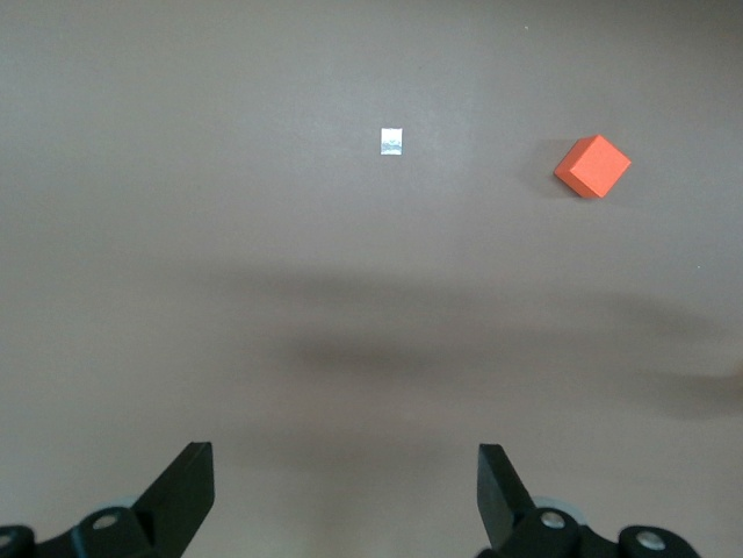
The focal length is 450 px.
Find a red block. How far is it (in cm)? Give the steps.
Pixel: (592, 167)
Edge pixels: (571, 149), (614, 184)
Apparent size = √((614 - 571)² + (184 - 149)²) = 55 px
Physical size ≈ 6.0 cm
Distance = focal length × physical size / apparent size = 450 × 6.0 / 55 = 49.1 cm
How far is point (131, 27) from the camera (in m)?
0.50
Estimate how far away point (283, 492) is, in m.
0.62
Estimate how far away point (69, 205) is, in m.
0.54
